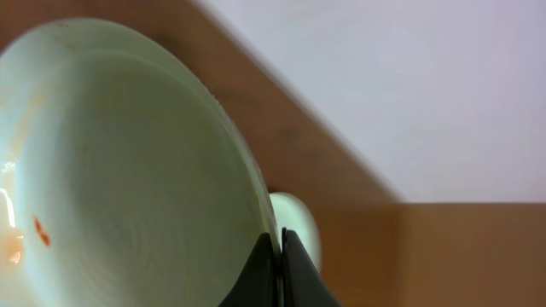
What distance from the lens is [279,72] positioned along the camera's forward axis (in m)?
0.474

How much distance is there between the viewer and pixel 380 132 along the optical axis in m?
0.564

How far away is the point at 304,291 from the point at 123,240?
0.099 m

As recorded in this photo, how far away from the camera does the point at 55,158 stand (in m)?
0.136

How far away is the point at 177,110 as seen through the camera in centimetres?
11.9

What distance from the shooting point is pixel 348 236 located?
1.942ft

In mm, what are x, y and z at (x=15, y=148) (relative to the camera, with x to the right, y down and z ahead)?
(-129, -2, 139)

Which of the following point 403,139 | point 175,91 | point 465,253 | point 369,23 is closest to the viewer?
point 175,91

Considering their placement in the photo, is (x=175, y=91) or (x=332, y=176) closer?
(x=175, y=91)

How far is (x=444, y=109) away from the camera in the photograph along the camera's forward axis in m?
0.465

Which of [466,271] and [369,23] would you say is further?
[466,271]

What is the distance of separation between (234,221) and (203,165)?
0.027 meters

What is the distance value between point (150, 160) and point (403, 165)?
65.8 centimetres

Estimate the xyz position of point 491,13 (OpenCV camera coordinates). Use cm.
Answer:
(25.2, -15.9, 31.3)

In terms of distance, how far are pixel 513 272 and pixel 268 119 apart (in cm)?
67.5

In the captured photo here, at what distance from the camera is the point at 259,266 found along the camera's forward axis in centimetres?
7.2

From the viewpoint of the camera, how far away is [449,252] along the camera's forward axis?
72.3cm

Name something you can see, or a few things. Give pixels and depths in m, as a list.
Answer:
- mint plate [128,170]: 0.128 m
